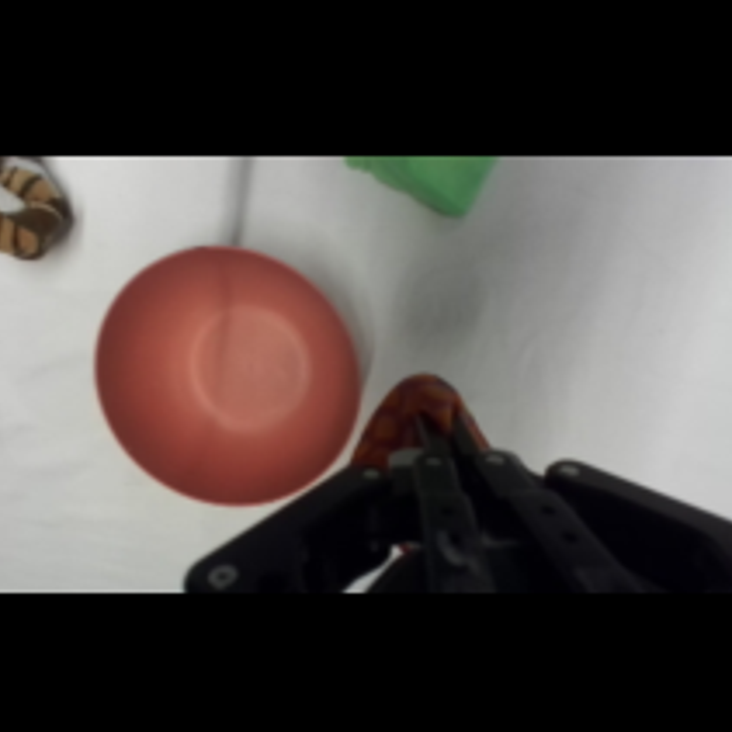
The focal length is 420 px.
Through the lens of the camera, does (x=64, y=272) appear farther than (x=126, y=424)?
Yes

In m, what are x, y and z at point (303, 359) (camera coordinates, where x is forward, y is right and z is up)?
(0.329, -0.049, 0.005)

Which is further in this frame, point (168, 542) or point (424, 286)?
point (168, 542)

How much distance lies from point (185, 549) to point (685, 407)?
1.418 feet

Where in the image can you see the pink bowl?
(227, 372)

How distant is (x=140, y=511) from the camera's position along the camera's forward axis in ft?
1.175

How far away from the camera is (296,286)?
0.282 metres

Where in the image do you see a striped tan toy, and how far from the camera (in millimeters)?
[19, 209], 276 millimeters

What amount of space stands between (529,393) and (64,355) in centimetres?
37.1

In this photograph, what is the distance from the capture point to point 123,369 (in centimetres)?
28.9

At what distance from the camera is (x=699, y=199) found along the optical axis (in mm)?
305

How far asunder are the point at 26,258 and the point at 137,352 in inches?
4.47

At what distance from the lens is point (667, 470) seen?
0.339 meters

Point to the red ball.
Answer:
[421,418]

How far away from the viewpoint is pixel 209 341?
1.071ft

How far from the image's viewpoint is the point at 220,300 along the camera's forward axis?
1.026ft

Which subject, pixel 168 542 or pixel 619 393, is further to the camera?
pixel 168 542

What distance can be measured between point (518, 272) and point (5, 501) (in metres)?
0.467

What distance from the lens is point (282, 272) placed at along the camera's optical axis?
10.76 inches

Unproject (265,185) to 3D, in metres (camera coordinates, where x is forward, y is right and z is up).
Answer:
(0.311, -0.073, 0.132)
